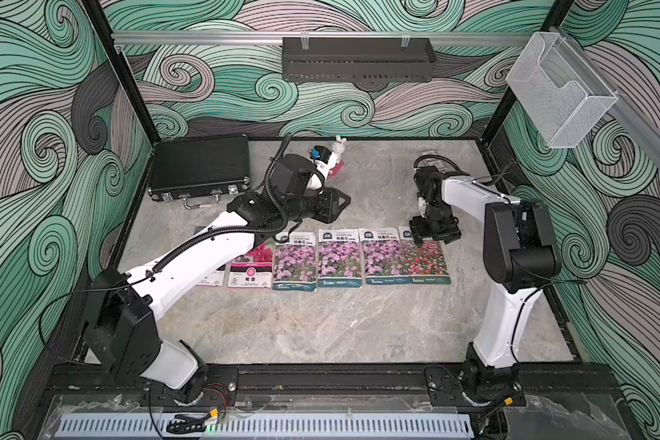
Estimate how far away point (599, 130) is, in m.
0.809
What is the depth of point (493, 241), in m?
0.557
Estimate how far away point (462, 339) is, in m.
0.815
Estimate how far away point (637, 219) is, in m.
0.719
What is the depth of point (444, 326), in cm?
83.7
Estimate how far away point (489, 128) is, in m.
1.224
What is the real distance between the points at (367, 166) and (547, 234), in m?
0.650
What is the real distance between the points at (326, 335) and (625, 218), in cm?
69.9
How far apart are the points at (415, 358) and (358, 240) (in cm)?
31.0
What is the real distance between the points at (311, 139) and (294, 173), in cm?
68.4
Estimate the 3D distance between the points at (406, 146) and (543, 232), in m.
0.700
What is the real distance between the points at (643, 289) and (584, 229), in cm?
17.5
